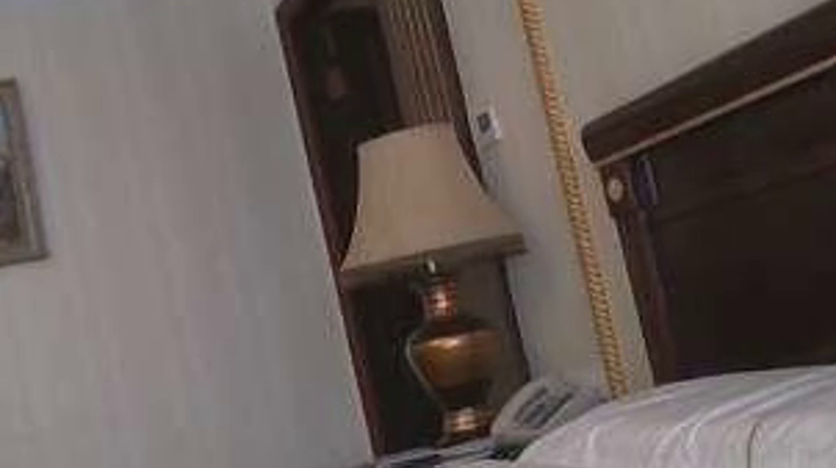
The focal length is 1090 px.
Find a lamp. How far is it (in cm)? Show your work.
Pixel: (430, 217)
Opposite edges: (365, 142), (495, 365)
Apparent size = sqrt((495 - 365)**2 + (365 - 142)**2) = 258 px
Physical size ~ 59.5 cm
Distance from the camera = focal length * physical size / apparent size = 1090 * 59.5 / 258 = 251.4 cm
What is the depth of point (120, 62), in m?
3.757
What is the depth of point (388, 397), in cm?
370.4
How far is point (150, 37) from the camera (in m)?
3.797
